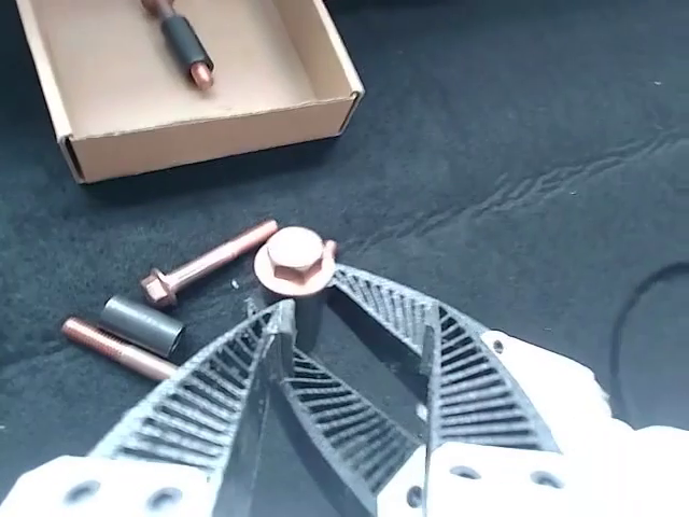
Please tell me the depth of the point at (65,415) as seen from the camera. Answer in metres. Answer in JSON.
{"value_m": 0.204}
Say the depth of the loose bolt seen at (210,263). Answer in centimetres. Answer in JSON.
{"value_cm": 23.5}
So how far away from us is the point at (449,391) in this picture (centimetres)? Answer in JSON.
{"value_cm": 9.5}
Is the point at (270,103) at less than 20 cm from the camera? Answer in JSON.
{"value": false}
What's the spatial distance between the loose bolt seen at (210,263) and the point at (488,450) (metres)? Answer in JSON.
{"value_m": 0.179}
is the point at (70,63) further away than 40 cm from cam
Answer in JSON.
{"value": false}
